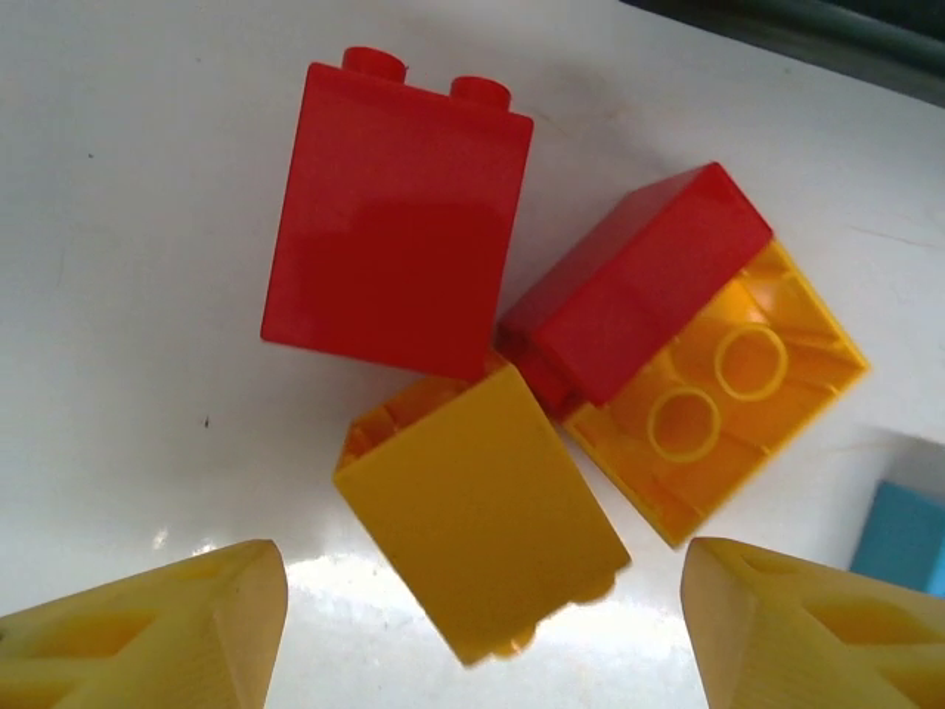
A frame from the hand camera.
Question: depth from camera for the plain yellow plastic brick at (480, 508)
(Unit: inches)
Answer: That's 3.4 in.

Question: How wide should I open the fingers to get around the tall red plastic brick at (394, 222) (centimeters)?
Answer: Around 3.1 cm across.

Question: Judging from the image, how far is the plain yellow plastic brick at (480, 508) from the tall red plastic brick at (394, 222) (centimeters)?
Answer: About 4.4 cm, straight-line.

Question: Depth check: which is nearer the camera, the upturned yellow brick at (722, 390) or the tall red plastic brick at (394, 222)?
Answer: Should be the tall red plastic brick.

